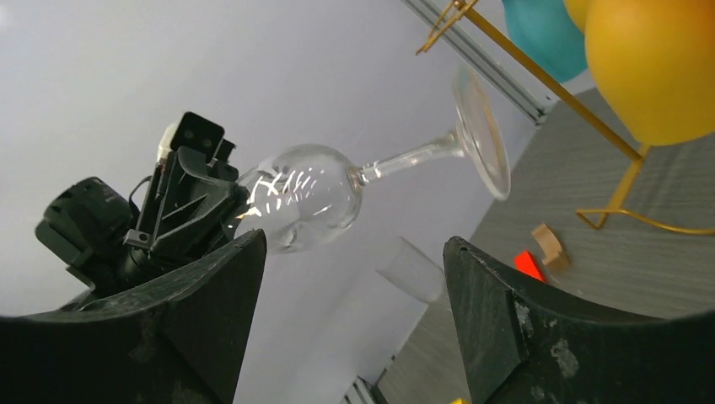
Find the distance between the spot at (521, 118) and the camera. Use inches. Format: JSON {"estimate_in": 34.1}
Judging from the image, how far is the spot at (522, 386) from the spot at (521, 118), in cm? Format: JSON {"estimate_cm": 89.4}
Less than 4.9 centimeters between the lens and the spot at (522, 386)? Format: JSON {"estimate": false}
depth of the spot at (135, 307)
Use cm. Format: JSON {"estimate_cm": 7.4}
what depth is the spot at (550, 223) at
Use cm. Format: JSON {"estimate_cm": 56.4}
